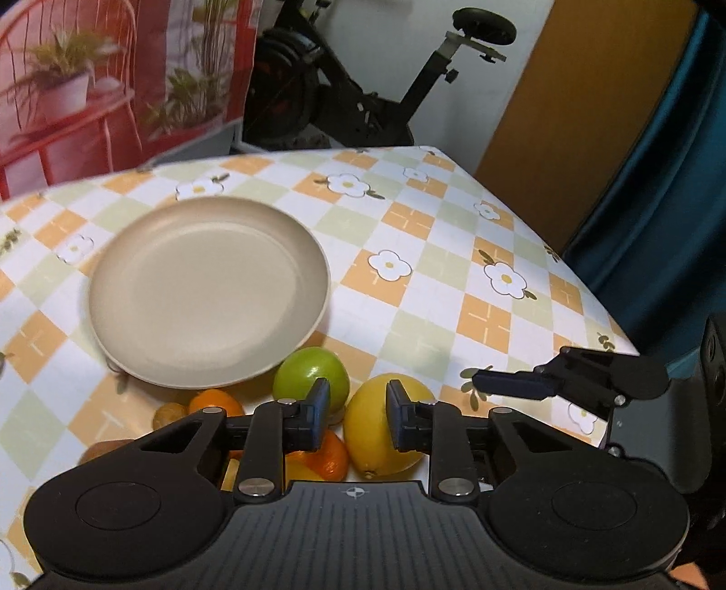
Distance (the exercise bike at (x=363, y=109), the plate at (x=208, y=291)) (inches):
36.0
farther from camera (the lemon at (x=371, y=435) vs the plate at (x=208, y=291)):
plate
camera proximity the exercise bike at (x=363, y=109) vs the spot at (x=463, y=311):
spot at (x=463, y=311)
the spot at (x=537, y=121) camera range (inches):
24.2
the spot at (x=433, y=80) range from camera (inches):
34.8
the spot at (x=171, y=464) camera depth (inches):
2.5
